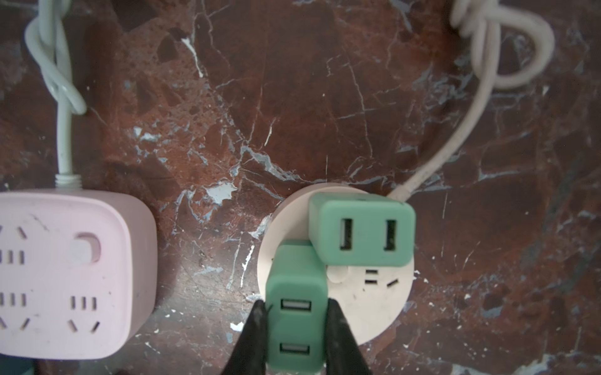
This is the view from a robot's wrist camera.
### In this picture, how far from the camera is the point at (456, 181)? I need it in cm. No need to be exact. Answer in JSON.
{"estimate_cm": 16}

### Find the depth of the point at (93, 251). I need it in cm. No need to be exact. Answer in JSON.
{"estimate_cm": 12}

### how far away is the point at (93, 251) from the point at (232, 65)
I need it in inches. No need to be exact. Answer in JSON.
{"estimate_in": 6}

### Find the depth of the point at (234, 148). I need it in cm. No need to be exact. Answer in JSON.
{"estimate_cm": 15}

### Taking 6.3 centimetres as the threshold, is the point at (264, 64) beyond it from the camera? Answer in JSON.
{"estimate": true}

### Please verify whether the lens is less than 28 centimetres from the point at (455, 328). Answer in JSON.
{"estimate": true}

